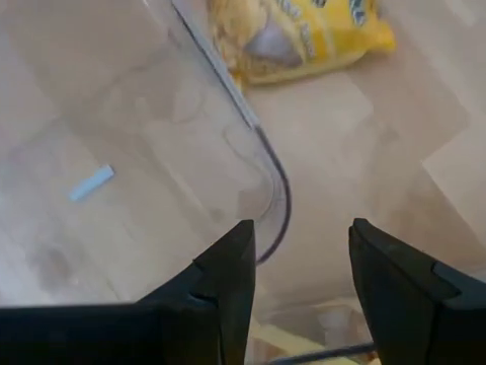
1. depth from camera for the yellow Maruchan noodle packet at column 284, row 40
Reply in plain English.
The distance from the camera to the yellow Maruchan noodle packet at column 284, row 40 is 0.203 m.
2. Vertically, in the tool's frame, how far is it from the tool tip's line to the yellow Maruchan noodle packet at column 284, row 40? Reply in plain English.
In the wrist camera image, the vertical offset of the yellow Maruchan noodle packet at column 284, row 40 from the gripper's pointing line is 0.068 m up.
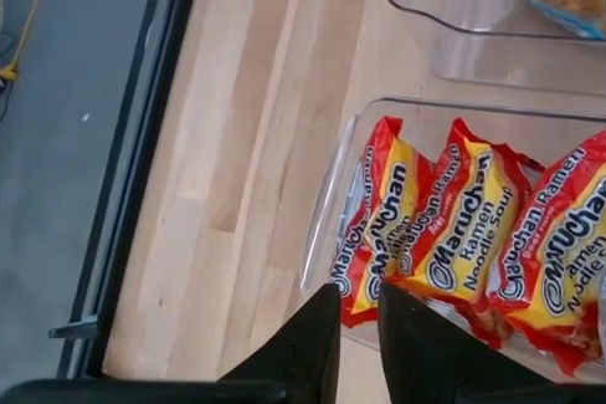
3. depth from camera for the tray at column 540, row 132
Reply in plain English.
The distance from the camera to the tray at column 540, row 132 is 0.315 m.
4. Vertically, in the tool's frame, how far is it from the tool tip's line to the tray at column 540, row 132? Reply in plain English.
In the wrist camera image, the vertical offset of the tray at column 540, row 132 from the gripper's pointing line is 0.019 m up.
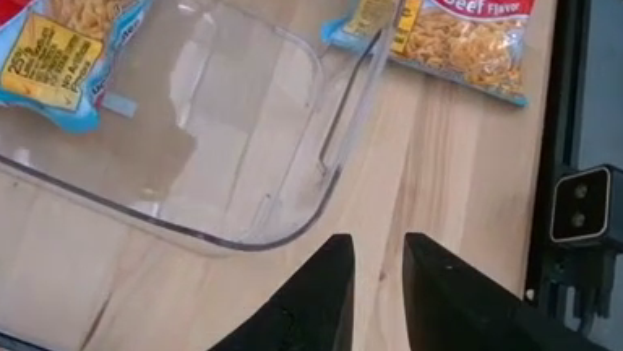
5. depth from camera for the packet at column 8, row 18
Reply in plain English.
The distance from the camera to the packet at column 8, row 18 is 0.242 m.
6. Vertically, in the tool's frame, how far is it from the tool tip's line to the packet at column 8, row 18? Reply in plain English.
In the wrist camera image, the vertical offset of the packet at column 8, row 18 from the gripper's pointing line is 0.035 m up.
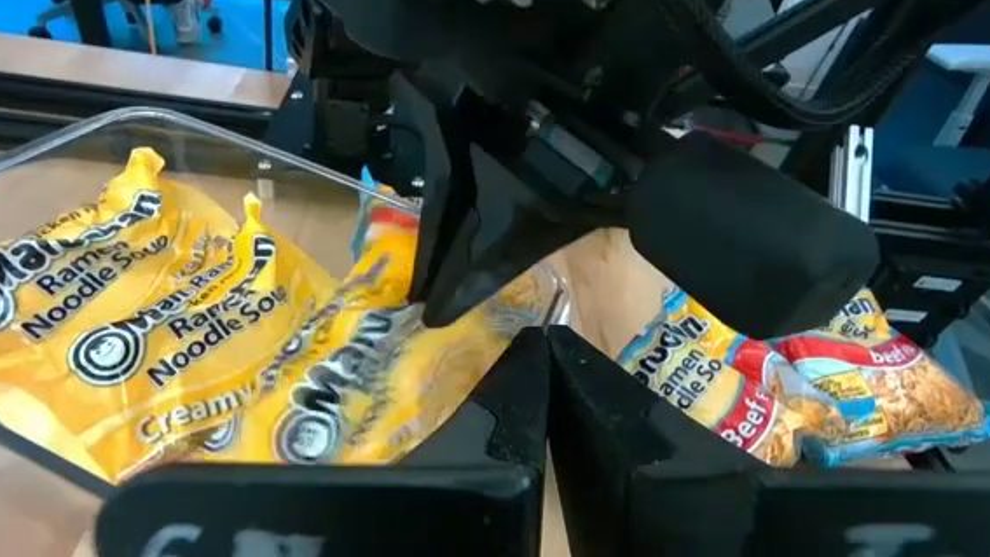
7. depth from camera for the red Maruchan packet at column 912, row 411
Reply in plain English.
The distance from the camera to the red Maruchan packet at column 912, row 411 is 0.303 m.
8. Vertically, in the tool's frame, how far is it from the tool tip's line to the yellow Maruchan noodle packet at column 147, row 379? Reply in plain English.
In the wrist camera image, the vertical offset of the yellow Maruchan noodle packet at column 147, row 379 from the gripper's pointing line is 0.060 m down.
